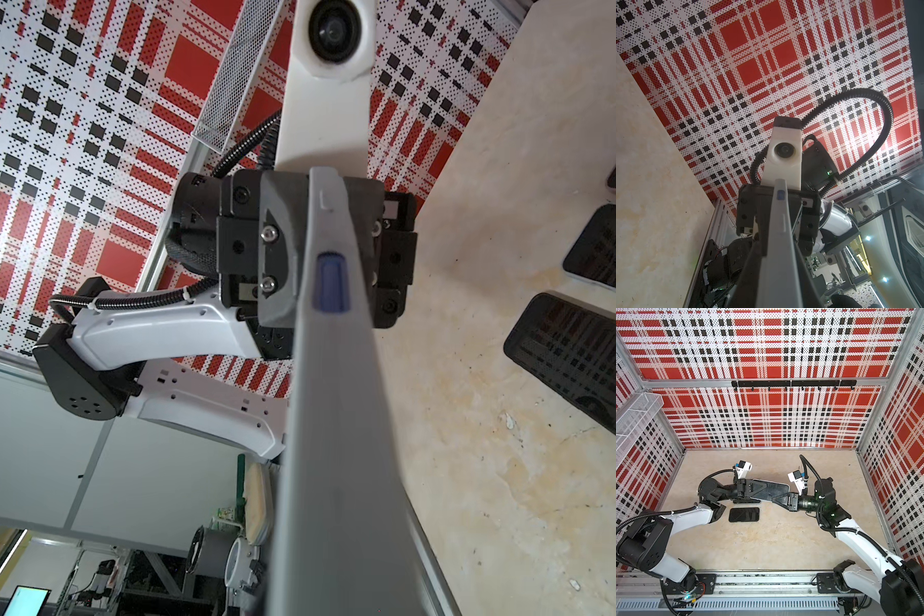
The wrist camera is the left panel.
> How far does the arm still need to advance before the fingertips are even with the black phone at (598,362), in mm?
173 mm
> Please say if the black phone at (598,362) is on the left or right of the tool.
right
